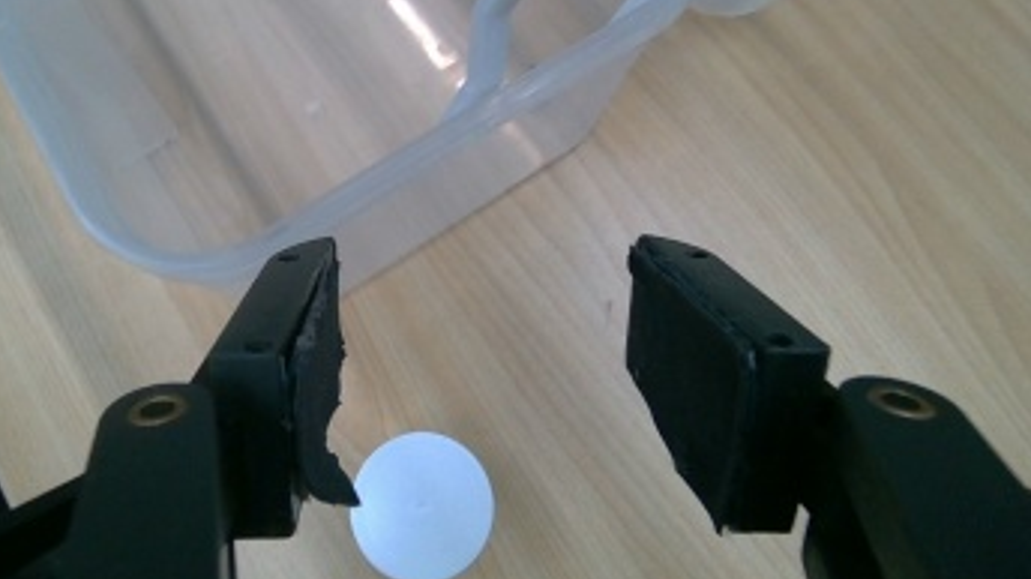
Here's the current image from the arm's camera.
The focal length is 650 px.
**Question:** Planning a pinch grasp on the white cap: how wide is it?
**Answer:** 39mm

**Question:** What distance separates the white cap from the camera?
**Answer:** 176mm

